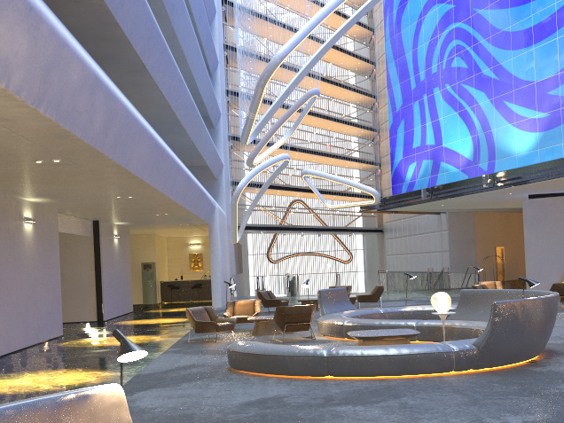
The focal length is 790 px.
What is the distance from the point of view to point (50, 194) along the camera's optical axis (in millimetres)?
17608

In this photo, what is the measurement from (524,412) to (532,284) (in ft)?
13.5

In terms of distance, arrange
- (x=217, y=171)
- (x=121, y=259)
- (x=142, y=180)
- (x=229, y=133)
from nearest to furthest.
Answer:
(x=142, y=180) → (x=121, y=259) → (x=217, y=171) → (x=229, y=133)

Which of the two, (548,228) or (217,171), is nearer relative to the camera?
(548,228)

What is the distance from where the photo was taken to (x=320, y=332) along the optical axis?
17.3 m

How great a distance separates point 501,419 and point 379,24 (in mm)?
54734

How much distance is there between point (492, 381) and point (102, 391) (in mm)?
6887

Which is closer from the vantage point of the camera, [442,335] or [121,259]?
[442,335]

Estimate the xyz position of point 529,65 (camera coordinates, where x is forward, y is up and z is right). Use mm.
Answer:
(30530, 5557, 9448)

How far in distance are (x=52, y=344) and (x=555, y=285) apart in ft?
45.1

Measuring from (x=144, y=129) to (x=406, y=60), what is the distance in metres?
28.2

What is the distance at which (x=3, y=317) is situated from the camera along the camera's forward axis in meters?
16.4

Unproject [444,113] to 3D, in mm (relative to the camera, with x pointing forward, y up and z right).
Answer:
(36634, 4466, 7483)

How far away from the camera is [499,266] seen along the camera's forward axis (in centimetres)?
4845

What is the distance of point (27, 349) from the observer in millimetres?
17400

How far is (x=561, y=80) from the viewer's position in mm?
28762

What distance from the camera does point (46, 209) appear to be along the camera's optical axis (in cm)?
2014

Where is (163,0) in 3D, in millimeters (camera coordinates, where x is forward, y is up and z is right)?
(20608, 5436, -3060)

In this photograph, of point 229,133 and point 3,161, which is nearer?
point 3,161

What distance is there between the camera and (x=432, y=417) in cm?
798

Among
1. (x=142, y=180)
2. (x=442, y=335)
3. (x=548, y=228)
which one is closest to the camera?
(x=442, y=335)

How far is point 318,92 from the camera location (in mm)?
30445

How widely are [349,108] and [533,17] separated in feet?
90.6
